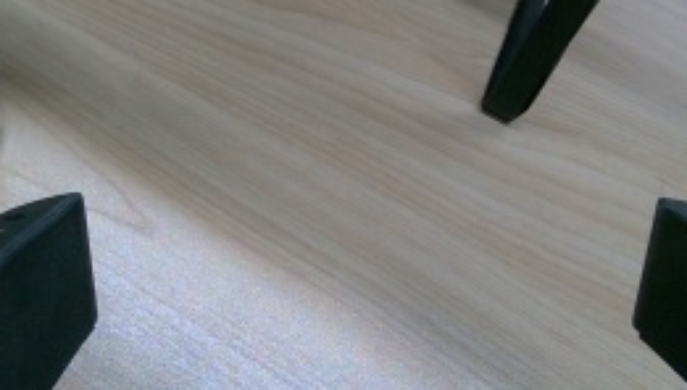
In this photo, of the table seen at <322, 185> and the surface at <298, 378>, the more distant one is the table seen at <322, 185>.
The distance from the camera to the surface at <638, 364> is 6.3 inches.
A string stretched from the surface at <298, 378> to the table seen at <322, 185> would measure 2.3 inches.
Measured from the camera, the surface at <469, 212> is 6.9 inches away.
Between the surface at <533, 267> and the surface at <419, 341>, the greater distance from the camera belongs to the surface at <533, 267>.
